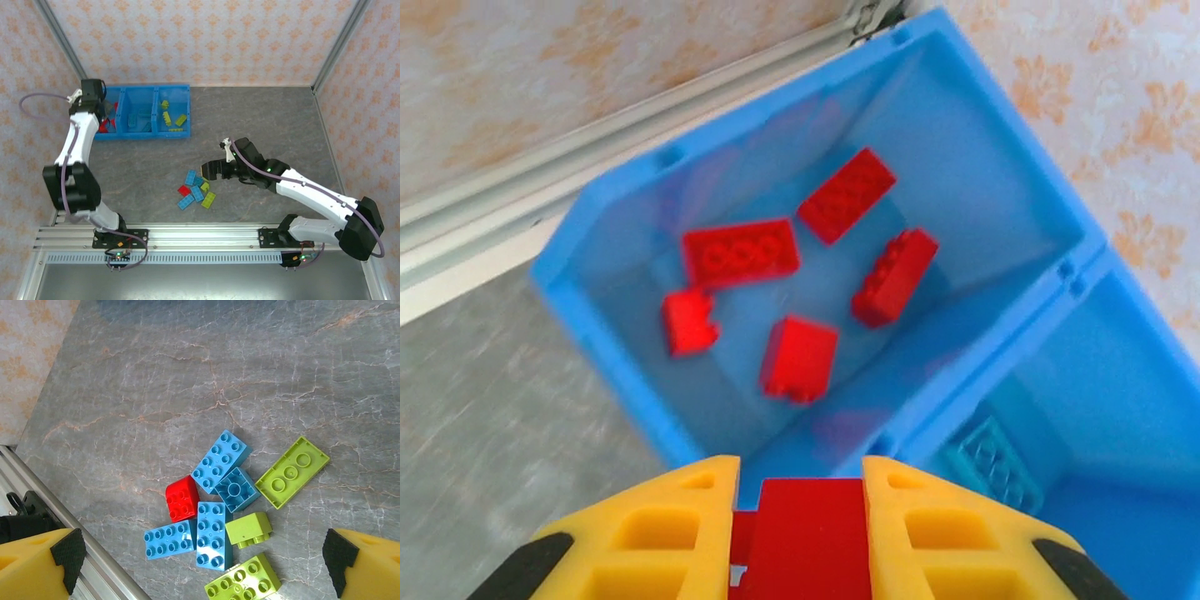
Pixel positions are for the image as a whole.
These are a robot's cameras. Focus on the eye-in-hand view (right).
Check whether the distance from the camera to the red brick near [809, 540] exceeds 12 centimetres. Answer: Nope
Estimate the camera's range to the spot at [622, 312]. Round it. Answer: The z-distance from the camera to the spot at [622, 312] is 28 centimetres.
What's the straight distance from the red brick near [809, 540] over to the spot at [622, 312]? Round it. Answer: The segment joining the red brick near [809, 540] and the spot at [622, 312] has a length of 23 centimetres.
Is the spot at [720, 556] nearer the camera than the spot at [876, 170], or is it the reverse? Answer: Comparing the spot at [720, 556] and the spot at [876, 170], the smaller distance from the camera belongs to the spot at [720, 556].
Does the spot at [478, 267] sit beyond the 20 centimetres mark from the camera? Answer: Yep
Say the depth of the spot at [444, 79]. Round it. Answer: From the lens, the spot at [444, 79] is about 24 centimetres away.
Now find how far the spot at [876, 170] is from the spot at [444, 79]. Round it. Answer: Between the spot at [444, 79] and the spot at [876, 170], the distance is 24 centimetres.
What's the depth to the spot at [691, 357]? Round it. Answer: The camera sees the spot at [691, 357] at a depth of 28 centimetres.
